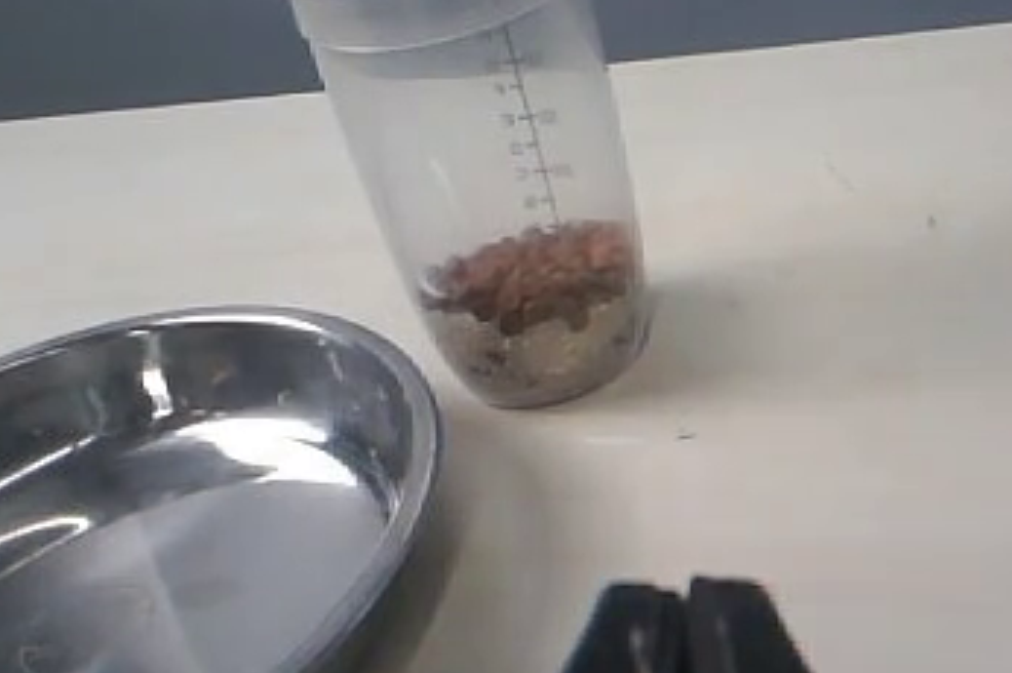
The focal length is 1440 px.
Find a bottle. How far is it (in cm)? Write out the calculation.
Pixel: (463, 100)
Opposite edges: (325, 89), (591, 7)
Apparent size = √((591 - 325)² + (89 - 7)²) = 278 px
Real size ≈ 7.6 cm
Depth = focal length · real size / apparent size = 1440 · 7.6 / 278 = 39.4 cm
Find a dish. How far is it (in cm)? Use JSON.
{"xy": [57, 595], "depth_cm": 40.8}
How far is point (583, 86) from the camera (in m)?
0.404
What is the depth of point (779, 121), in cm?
57.5
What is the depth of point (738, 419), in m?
0.419
